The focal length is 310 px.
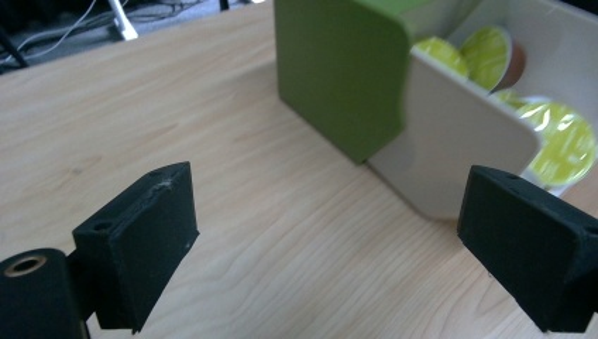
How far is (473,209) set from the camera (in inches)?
3.40

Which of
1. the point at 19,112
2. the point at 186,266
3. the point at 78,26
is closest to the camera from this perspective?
the point at 186,266

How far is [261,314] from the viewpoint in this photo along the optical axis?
0.193m

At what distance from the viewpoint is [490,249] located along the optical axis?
3.18 inches

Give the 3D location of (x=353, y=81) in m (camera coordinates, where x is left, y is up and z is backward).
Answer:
(-0.039, 0.064, -0.221)

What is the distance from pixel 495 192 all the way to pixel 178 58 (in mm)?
381

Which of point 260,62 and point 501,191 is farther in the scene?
point 260,62

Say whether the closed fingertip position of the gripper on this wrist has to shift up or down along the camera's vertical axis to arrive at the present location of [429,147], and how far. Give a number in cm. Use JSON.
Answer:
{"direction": "up", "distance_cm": 2.2}

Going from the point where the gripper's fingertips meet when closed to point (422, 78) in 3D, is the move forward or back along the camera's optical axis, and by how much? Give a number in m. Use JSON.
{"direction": "forward", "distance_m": 0.061}

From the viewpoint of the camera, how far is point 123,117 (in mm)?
304

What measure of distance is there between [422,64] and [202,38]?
1.061 feet

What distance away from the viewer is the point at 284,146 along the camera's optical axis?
281 millimetres

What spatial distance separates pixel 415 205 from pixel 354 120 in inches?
3.20

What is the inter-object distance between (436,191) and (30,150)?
1.140 ft

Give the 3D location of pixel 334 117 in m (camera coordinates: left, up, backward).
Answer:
(-0.030, 0.044, -0.260)

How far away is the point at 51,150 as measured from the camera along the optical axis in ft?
0.908

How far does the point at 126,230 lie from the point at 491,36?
0.880ft

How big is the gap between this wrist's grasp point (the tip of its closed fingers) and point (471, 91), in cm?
9.8

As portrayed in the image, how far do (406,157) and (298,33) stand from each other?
12.9 centimetres

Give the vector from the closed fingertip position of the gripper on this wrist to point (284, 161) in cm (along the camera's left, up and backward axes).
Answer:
(2.3, 1.5, -15.7)

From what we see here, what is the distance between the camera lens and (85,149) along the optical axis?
0.278 m

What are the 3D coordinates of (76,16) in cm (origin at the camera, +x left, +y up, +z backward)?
(119.6, 82.6, -163.4)

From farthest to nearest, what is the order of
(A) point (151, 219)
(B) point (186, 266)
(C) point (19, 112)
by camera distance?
(C) point (19, 112), (B) point (186, 266), (A) point (151, 219)

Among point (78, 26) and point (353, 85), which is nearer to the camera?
point (353, 85)

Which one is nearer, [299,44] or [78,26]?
[299,44]

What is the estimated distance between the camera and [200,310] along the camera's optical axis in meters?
0.194

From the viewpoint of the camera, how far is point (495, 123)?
0.149 m
